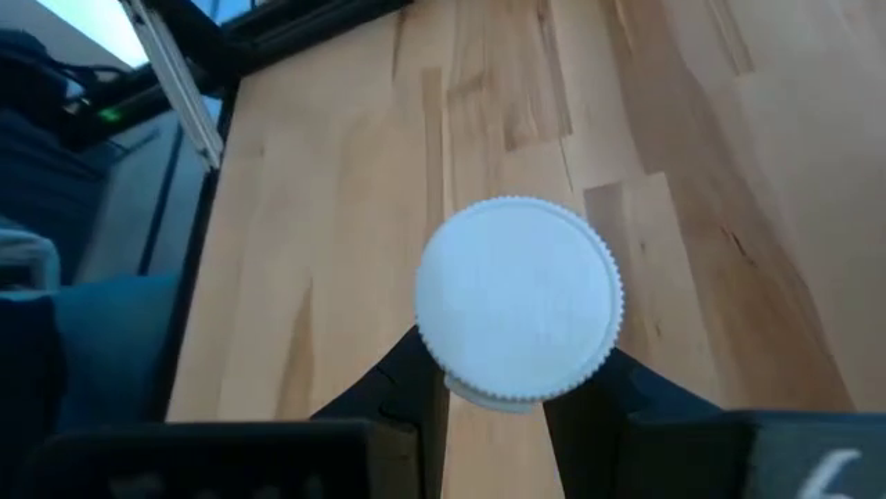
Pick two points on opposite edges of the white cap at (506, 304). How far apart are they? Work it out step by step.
Physical span ≈ 2.8 cm
Opposite edges: (427, 347), (607, 251)
Span in the image = √((607 - 427)² + (347 - 251)²) = 204 px
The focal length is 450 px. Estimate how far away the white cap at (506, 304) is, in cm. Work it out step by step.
Distance = focal length · physical span / span in the image = 450 · 2.8 / 204 = 6.2 cm
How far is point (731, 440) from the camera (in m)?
0.04
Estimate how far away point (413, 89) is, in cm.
34.7
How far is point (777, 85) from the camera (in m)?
0.23
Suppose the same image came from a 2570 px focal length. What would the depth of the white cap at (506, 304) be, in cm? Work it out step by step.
Distance = focal length · physical span / span in the image = 2570 · 2.8 / 204 = 35.3 cm
